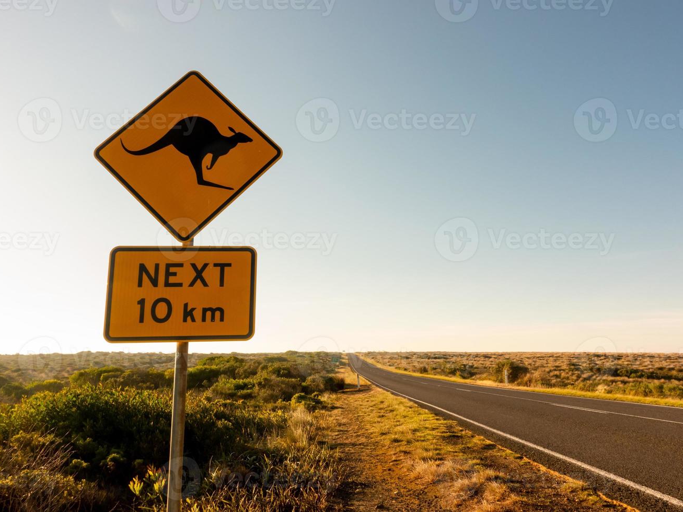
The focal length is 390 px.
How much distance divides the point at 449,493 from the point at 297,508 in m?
1.93

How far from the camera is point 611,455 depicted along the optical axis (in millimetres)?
6566

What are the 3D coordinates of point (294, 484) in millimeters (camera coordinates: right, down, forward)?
(-535, 2646, 4488)

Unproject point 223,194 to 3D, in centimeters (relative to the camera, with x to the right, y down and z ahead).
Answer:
(-75, -39, 249)

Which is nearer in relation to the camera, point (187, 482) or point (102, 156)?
point (102, 156)

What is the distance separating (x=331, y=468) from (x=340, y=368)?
170 ft

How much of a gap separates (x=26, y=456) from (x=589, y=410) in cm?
1377

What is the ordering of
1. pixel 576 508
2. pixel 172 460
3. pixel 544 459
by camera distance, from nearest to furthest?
pixel 172 460, pixel 576 508, pixel 544 459

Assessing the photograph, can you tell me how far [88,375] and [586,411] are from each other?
19140 mm

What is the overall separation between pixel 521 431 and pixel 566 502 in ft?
15.5

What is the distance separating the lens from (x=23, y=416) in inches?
216

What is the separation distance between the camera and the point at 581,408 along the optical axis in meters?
12.3

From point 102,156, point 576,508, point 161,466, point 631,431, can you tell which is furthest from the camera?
point 631,431

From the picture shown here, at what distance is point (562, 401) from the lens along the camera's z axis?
1443 cm

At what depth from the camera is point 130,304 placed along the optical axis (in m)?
2.19

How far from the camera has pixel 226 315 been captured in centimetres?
222

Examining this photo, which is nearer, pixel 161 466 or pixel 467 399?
pixel 161 466

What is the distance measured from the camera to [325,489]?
4.63 meters

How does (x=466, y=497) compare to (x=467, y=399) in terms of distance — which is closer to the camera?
(x=466, y=497)

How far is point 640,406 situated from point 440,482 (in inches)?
470

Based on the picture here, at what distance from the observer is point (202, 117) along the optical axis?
8.56 ft

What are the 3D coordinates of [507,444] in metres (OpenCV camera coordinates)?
(3.29, 3.73, 7.55)

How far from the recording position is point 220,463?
5081mm
